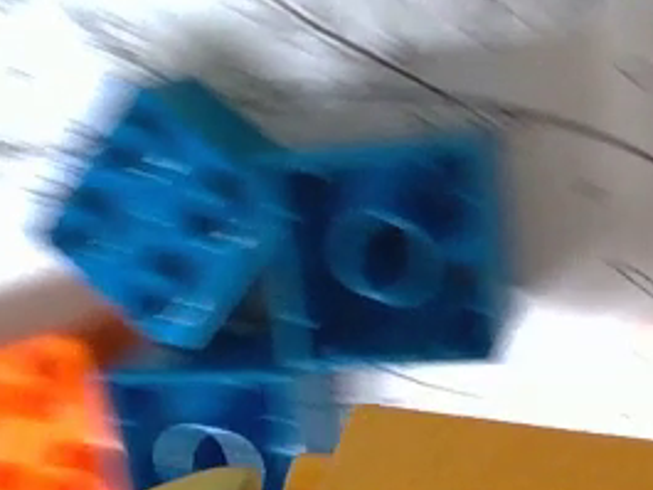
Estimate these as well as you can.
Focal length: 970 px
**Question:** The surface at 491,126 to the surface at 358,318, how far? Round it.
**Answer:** about 4 centimeters

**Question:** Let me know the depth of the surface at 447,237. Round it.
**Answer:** about 14 centimeters

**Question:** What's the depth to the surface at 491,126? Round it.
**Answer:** about 15 centimeters

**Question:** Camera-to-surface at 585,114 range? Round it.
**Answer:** about 14 centimeters

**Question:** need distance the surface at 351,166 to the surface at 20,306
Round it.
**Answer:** about 8 centimeters

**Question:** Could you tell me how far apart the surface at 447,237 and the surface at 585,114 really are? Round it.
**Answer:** about 3 centimeters

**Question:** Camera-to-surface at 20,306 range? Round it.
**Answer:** about 19 centimeters

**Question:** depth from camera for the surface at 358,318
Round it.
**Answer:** about 14 centimeters

